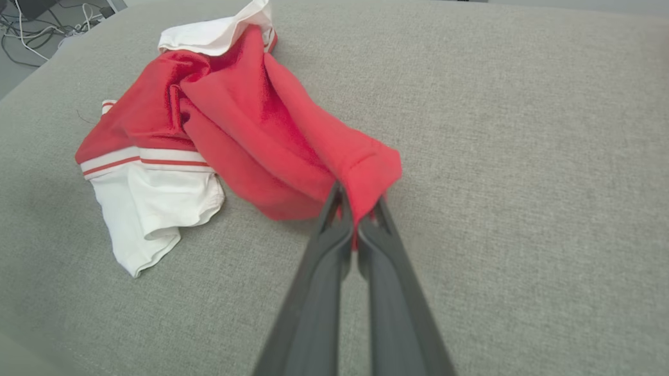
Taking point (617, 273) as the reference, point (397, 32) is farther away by 16.6 cm.
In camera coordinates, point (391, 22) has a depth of 35.7 cm.
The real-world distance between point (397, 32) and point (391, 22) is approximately 2.9 cm.
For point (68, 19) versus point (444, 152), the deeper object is point (68, 19).
